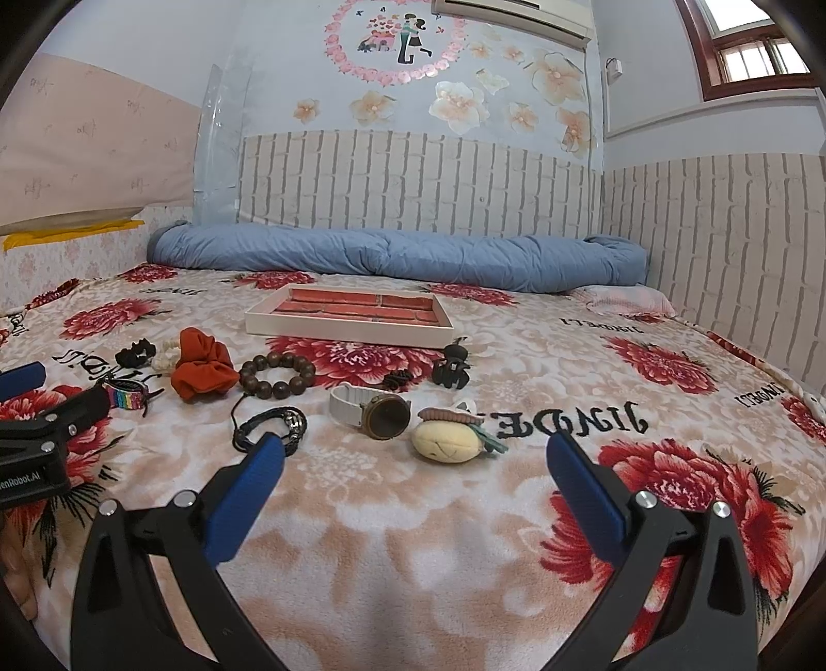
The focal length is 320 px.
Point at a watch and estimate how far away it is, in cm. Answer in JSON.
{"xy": [380, 413], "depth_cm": 26.9}
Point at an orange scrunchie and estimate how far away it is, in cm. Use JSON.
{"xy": [205, 369], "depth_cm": 26.6}
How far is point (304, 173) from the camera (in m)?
1.28
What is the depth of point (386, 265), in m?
1.01
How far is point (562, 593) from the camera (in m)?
0.12
